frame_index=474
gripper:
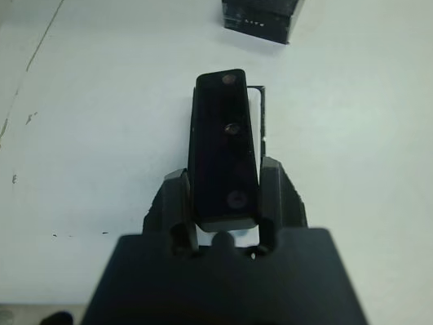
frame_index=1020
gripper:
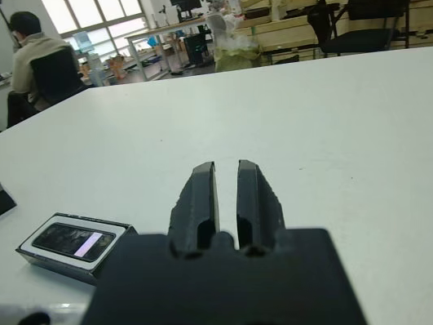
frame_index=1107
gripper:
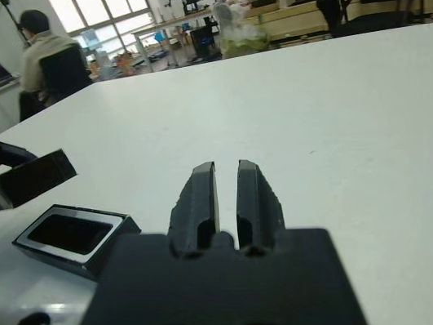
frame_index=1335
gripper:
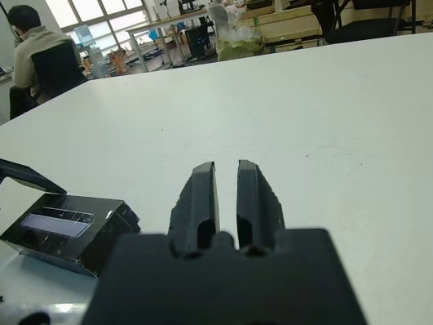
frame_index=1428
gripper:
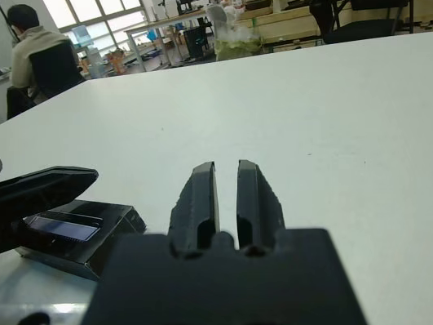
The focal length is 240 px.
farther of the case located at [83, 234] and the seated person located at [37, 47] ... the seated person
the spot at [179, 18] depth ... 3271 millimetres
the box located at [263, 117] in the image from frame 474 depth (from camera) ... 157 millimetres
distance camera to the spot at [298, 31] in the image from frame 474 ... 196 millimetres
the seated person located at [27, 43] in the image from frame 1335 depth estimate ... 1979 millimetres
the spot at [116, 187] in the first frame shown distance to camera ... 175 millimetres
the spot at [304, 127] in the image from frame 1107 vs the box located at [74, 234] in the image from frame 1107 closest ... the box located at [74, 234] in the image from frame 1107
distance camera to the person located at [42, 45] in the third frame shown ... 2042 millimetres
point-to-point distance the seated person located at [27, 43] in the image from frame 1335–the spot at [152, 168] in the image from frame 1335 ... 2372 millimetres
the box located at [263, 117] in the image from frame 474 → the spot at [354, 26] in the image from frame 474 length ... 118 millimetres
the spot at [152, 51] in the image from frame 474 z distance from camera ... 205 millimetres
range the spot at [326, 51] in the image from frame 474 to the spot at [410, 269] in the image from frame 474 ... 163 millimetres
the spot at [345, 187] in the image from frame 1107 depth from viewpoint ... 176 millimetres
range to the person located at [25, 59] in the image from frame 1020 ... 1979 millimetres
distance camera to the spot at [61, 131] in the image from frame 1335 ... 518 millimetres
